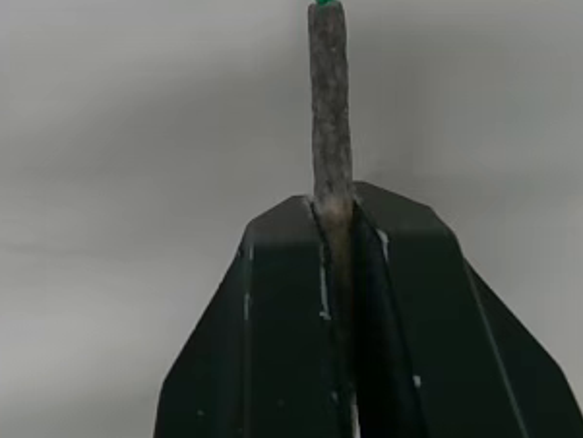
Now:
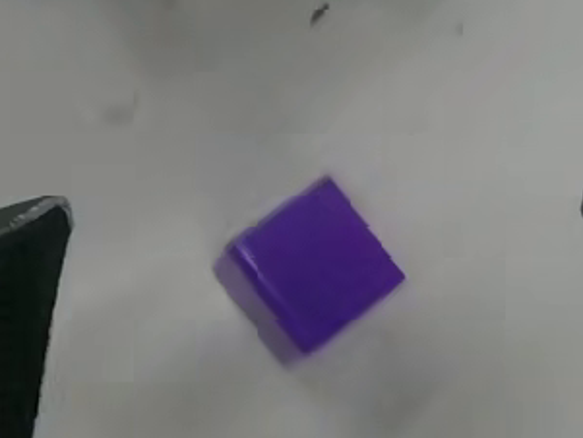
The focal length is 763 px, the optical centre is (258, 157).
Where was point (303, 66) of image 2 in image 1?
out of view
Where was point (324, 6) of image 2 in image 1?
out of view
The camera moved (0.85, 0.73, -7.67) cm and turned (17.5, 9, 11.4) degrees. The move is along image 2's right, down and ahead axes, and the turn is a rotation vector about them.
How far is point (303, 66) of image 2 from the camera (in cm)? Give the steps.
Same point in image 1: out of view, so can't triangulate
Estimated depth: about 20.4 cm
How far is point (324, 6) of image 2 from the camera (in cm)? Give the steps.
Same point in image 1: out of view, so can't triangulate
Estimated depth: about 21.2 cm
